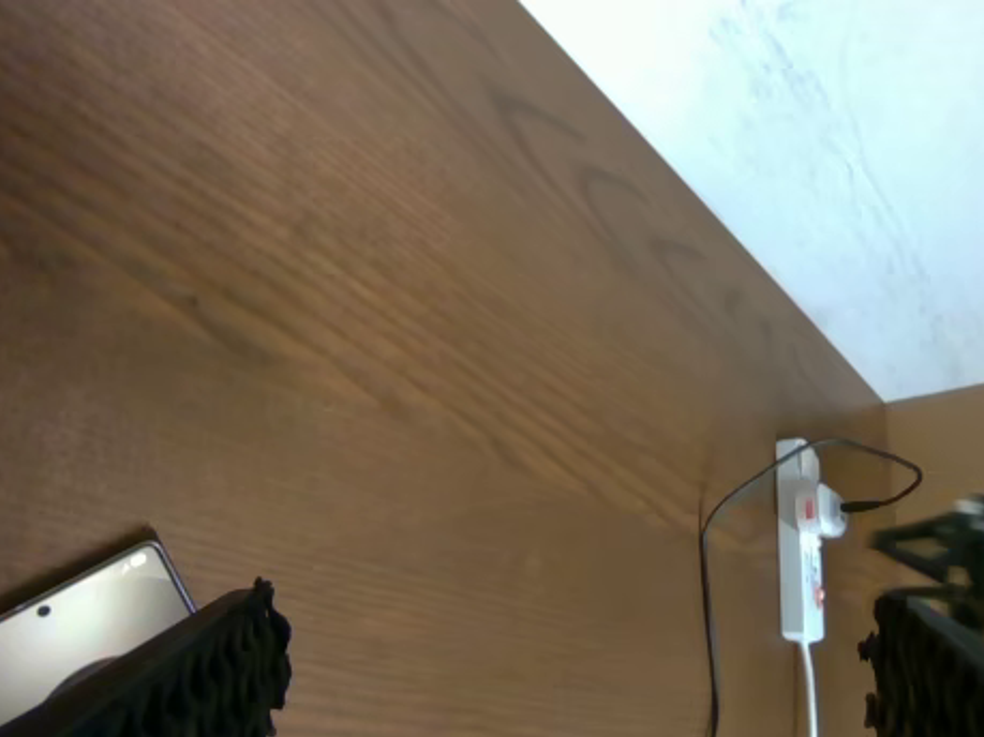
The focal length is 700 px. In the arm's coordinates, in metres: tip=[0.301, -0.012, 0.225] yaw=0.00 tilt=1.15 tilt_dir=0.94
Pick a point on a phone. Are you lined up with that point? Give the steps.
Phone: at (41, 645)
Where the gripper would land if lowered vertically: (27, 641)
Offset right in the image ≈ 0.004 m
Offset up in the image ≈ -0.001 m
Image right, in the arm's axes = (cos(yaw), sin(yaw)) = (cos(0.00), sin(0.00)) = (1.000, 0.000)
Image up, in the arm's axes = (-sin(yaw), cos(yaw)) = (0.000, 1.000)
Move = offset right × image right + offset up × image up = 0.004 × (1.000, 0.000) + (-0.001) × (0.000, 1.000) = (0.004, -0.001) m
Target = tip + move = (0.301, -0.012) + (0.004, -0.001) = (0.305, -0.013) m
Length of the move = √(0.004² + (-0.001)²) = 0.004 m
Lined up (within 0.02 m)? 0.004 < 0.02, so yes
